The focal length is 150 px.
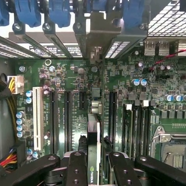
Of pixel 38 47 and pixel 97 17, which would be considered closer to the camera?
pixel 97 17

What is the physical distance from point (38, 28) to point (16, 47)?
5.3 centimetres

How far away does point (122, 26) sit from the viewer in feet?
0.324

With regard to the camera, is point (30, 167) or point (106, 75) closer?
point (30, 167)

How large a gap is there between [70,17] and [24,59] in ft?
0.457

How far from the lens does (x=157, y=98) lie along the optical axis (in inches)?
8.41

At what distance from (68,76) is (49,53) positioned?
48mm

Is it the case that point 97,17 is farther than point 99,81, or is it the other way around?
point 99,81

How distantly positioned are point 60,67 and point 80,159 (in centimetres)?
14.0

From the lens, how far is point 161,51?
192mm

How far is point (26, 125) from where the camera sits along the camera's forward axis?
0.212 m

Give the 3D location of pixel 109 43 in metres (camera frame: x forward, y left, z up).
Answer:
(0.125, -0.013, 0.040)

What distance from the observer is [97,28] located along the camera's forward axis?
0.100 m

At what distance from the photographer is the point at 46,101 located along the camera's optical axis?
211mm

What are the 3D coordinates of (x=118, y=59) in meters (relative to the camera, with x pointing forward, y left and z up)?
(0.209, -0.034, 0.045)

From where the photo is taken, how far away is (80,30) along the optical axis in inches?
3.98

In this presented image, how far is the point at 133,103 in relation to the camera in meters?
0.201
